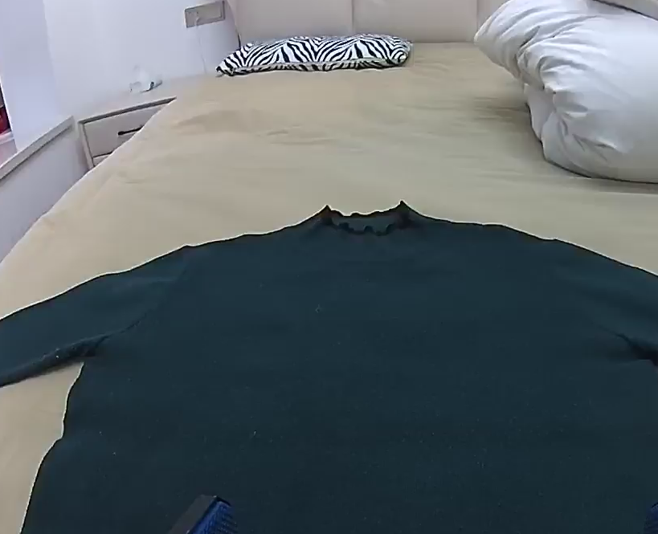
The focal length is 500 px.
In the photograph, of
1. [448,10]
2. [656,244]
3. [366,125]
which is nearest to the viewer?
[656,244]

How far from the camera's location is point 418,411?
300 mm

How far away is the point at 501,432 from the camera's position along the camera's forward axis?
274 millimetres

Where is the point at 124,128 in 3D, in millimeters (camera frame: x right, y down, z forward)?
(-835, -575, 1822)

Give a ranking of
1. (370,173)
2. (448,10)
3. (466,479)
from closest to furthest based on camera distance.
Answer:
1. (466,479)
2. (370,173)
3. (448,10)

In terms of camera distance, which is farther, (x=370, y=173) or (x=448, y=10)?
(x=448, y=10)

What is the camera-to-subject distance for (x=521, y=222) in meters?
0.536

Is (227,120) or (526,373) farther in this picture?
(227,120)

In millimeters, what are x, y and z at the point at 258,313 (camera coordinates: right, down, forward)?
(-59, 37, 411)

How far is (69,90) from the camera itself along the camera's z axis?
6.237 feet

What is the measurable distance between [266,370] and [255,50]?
147.8 cm

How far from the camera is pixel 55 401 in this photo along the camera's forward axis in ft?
1.224

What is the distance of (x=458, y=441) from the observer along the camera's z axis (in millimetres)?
274

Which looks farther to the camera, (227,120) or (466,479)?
(227,120)

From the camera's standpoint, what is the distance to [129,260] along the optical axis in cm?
55.8

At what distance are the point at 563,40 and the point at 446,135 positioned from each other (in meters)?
0.294

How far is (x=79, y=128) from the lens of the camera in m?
1.850

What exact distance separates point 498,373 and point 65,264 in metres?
0.538

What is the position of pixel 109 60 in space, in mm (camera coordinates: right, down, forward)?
(-1031, -962, 1968)

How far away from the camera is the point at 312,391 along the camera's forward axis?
1.070 feet

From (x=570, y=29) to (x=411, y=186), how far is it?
305 millimetres

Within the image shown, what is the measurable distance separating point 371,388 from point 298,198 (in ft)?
1.184

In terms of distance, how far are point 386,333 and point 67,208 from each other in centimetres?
64.3
